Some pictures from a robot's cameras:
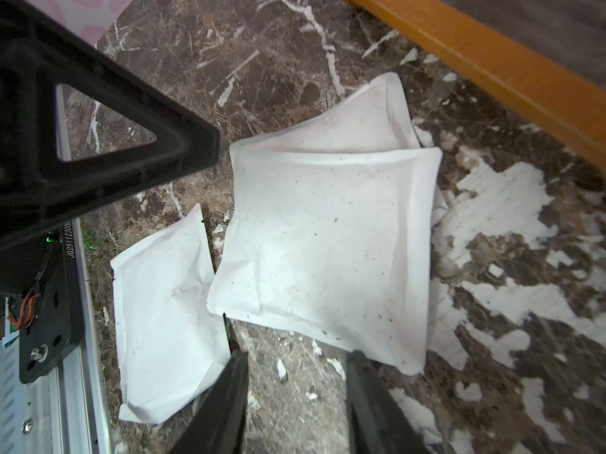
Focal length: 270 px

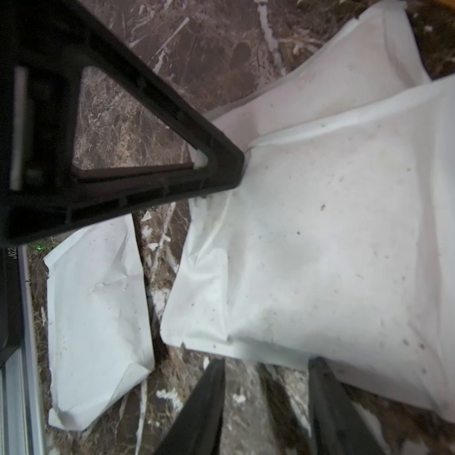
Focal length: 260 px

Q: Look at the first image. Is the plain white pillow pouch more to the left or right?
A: Left.
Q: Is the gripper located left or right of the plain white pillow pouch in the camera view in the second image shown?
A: Left.
